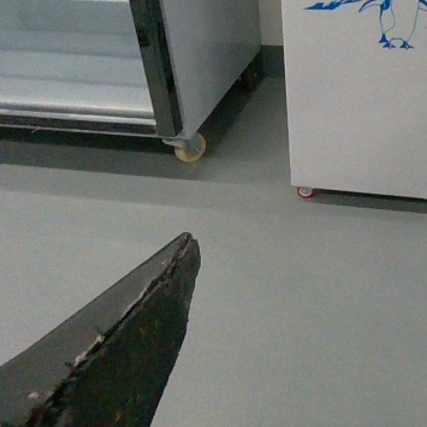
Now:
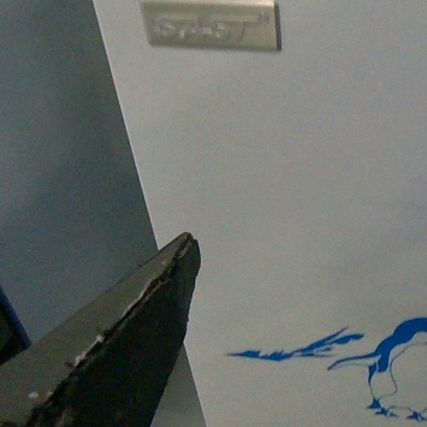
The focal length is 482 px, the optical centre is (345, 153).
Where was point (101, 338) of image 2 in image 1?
on the gripper
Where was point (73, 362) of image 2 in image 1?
on the gripper
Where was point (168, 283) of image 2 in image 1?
on the gripper
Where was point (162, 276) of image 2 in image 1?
on the gripper
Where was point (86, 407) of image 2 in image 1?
on the gripper
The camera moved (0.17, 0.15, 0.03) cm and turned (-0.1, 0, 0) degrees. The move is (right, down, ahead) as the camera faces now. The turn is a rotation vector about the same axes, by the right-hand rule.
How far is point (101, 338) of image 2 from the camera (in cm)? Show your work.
In image 1: it moves with the camera, so can't triangulate
Depth ~ 6.8 cm
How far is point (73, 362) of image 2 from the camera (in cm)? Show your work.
In image 1: it moves with the camera, so can't triangulate
Depth ~ 6.3 cm
